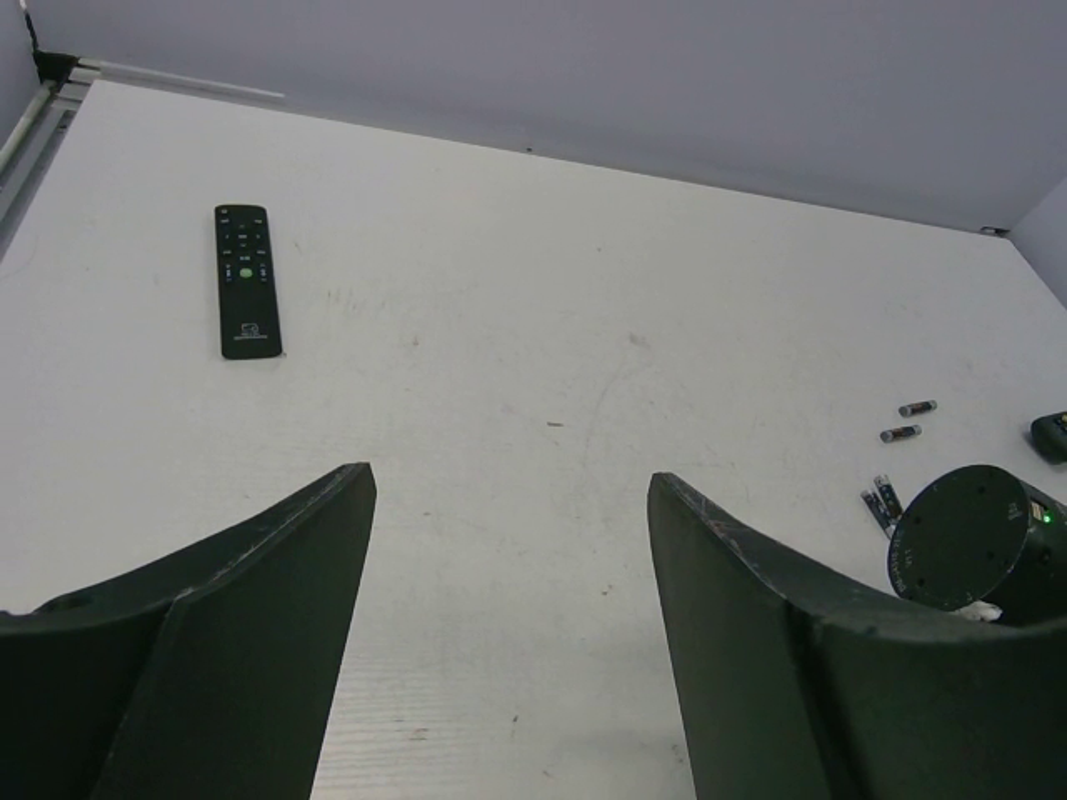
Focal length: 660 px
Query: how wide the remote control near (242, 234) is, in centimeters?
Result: 4 centimeters.
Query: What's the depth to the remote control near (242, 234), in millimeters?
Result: 510 millimeters.
